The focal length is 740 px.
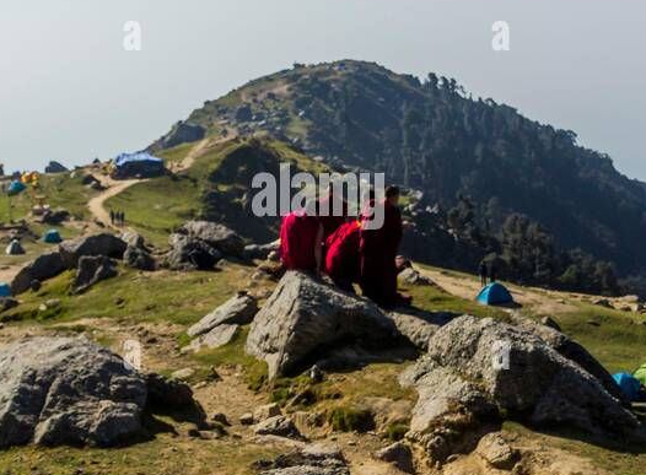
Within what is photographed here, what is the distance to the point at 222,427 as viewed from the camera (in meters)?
25.3

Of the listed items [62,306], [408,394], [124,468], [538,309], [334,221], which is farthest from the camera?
[538,309]

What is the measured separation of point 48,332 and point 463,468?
92.2 ft

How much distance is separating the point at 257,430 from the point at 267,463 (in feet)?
14.7

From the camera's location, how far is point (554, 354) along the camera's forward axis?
81.2 feet

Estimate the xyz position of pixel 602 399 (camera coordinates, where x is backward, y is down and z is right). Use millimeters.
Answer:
(-23861, 5342, 9079)

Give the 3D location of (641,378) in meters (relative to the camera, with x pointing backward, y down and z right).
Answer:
(-53.83, 10.51, 23.34)

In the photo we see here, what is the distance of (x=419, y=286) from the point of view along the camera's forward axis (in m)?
56.5

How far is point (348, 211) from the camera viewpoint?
122 ft

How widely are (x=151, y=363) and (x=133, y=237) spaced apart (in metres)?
25.9

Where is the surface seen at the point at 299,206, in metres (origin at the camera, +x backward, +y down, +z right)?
(-37.48, -1.46, -1.24)

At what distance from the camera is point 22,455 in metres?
22.1

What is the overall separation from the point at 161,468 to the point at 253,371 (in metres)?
10.0

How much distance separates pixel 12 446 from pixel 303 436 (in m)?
9.39

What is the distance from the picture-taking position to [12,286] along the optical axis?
57.8 meters

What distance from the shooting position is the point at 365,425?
2479 centimetres

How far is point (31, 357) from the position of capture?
25.7m

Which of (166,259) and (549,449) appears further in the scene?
(166,259)

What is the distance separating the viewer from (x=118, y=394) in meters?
24.7

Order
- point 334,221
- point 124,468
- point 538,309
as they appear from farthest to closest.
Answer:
point 538,309, point 334,221, point 124,468

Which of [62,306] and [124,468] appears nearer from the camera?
[124,468]

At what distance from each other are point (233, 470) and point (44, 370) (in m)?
8.52
